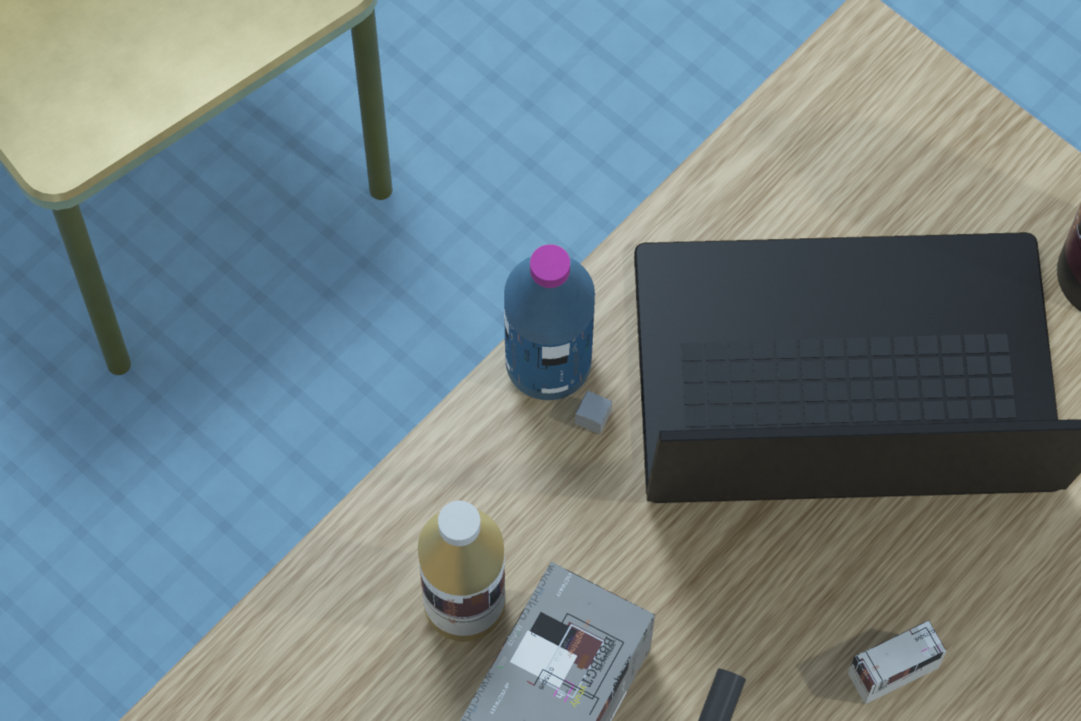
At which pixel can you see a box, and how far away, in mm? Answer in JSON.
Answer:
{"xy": [897, 662], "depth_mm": 2066}

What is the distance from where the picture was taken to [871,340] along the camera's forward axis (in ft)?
7.245

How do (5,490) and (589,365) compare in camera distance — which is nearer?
(589,365)

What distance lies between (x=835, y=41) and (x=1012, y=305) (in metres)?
0.284

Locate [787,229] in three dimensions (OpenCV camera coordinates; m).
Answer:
(0.204, -0.108, 2.263)

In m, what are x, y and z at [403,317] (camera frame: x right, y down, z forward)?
(-0.162, -0.050, 3.247)

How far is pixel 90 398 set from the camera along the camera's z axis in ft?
10.511

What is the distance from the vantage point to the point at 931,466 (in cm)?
206.7

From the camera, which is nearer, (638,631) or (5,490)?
(638,631)

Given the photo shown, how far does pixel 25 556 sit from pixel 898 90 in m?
1.284

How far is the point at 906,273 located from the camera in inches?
87.93

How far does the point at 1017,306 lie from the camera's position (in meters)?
2.222

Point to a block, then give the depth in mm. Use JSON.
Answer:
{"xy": [594, 412], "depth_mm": 2172}

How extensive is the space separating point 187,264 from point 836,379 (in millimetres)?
1269

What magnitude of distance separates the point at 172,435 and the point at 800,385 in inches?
46.44

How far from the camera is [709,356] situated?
86.70 inches

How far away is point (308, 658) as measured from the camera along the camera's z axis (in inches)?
83.19

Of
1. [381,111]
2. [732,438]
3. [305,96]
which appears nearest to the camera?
[732,438]

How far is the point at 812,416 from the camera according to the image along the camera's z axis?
218.2 cm
